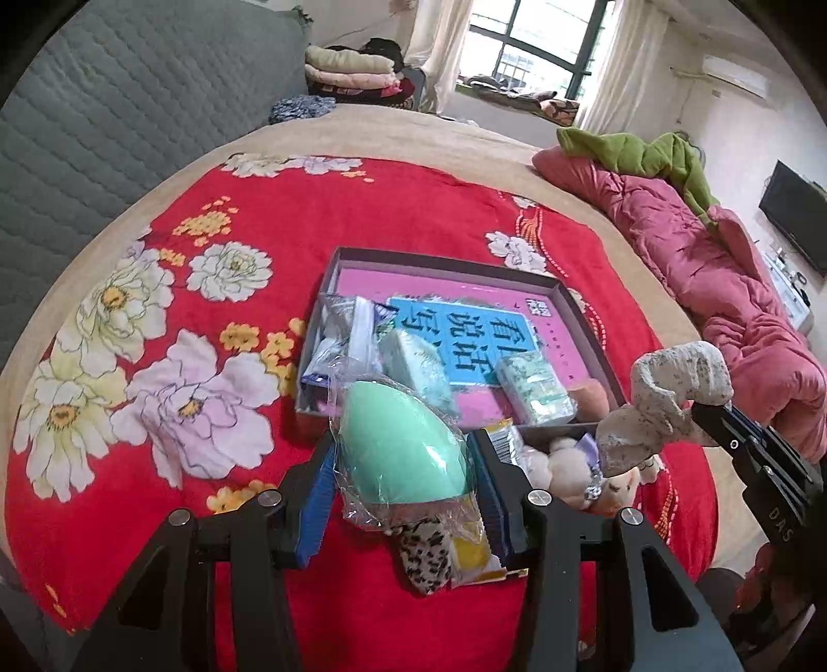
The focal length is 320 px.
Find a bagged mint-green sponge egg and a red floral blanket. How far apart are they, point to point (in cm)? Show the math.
Bagged mint-green sponge egg: pixel (400, 453), depth ≈ 9.7 cm
Red floral blanket: pixel (159, 405), depth ≈ 19.2 cm
Offset across the image ≈ 19.2 cm
Depth offset = 19.2 - 9.7 = 9.5 cm
Straight-line distance = √(offset across the image² + depth offset²) = √(19.2² + 9.5²) = 21.4 cm
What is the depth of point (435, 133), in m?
1.027
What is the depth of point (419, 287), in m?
0.371
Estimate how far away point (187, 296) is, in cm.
27.6
